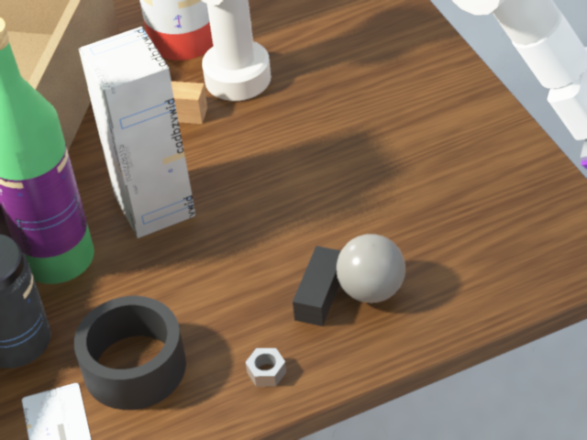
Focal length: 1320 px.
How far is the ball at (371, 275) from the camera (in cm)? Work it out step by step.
Actual span ~ 6.5 cm
Opposite edges: (371, 234), (371, 302)
Span in the image = 302 - 234 = 68 px
Depth = focal length * actual span / span in the image = 1320 * 6.5 / 68 = 126.2 cm
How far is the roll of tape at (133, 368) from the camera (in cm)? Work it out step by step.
Actual span ~ 10.9 cm
Opposite edges: (116, 298), (144, 407)
Span in the image = sqrt((144 - 116)**2 + (407 - 298)**2) = 113 px
Depth = focal length * actual span / span in the image = 1320 * 10.9 / 113 = 127.3 cm
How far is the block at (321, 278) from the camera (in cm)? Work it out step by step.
Actual span ~ 7.9 cm
Opposite edges: (304, 322), (333, 249)
Span in the image = sqrt((333 - 304)**2 + (322 - 249)**2) = 79 px
Depth = focal length * actual span / span in the image = 1320 * 7.9 / 79 = 132.0 cm
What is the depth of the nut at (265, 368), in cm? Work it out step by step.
Actual span ~ 3.6 cm
Opposite edges: (265, 348), (265, 386)
Span in the image = 386 - 348 = 38 px
Depth = focal length * actual span / span in the image = 1320 * 3.6 / 38 = 125.1 cm
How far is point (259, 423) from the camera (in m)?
1.208
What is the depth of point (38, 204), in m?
1.258
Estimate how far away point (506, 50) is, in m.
2.785
